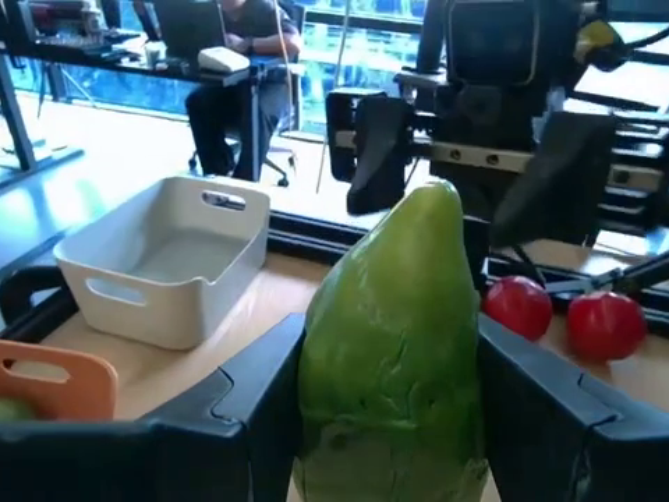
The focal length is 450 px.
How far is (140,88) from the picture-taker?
3418 millimetres

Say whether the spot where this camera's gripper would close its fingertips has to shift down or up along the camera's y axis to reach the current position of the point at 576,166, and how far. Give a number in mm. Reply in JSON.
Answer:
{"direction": "up", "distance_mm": 56}

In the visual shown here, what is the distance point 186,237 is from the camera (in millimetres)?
550

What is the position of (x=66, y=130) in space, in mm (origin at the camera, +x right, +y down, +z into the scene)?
(-1836, -825, 3139)

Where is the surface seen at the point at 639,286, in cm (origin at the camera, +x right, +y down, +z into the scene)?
(30.9, 3.6, 44.4)

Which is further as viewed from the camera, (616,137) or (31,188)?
(31,188)

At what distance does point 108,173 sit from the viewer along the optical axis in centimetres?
264.2

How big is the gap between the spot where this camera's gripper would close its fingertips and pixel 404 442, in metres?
0.033

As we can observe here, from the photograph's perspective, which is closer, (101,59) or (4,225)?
(101,59)

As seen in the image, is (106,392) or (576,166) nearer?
(576,166)

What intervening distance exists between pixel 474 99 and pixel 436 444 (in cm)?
19.8

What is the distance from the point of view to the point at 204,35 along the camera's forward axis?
6.408 ft

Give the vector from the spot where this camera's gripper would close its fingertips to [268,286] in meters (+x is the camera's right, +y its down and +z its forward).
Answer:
(-0.086, 0.019, 0.386)

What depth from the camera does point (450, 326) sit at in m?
0.082

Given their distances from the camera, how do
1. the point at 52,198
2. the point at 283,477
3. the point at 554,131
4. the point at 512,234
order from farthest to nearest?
the point at 52,198, the point at 554,131, the point at 512,234, the point at 283,477

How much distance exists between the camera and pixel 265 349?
0.083 metres

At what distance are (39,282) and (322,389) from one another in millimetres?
443

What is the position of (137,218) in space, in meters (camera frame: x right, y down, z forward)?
(-0.210, -0.035, 0.487)

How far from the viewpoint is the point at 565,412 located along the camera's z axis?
0.062 meters

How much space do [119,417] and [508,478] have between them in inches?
13.39

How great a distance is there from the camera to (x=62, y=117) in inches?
131.59

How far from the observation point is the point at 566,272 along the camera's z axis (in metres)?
0.543

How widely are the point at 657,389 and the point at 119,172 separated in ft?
9.241

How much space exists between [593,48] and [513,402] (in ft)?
0.748

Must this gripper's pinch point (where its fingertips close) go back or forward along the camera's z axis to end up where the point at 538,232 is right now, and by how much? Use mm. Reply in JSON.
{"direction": "forward", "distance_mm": 76}

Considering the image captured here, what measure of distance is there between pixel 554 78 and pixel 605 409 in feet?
0.672

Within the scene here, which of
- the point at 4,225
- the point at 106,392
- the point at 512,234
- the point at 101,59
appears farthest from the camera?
the point at 4,225
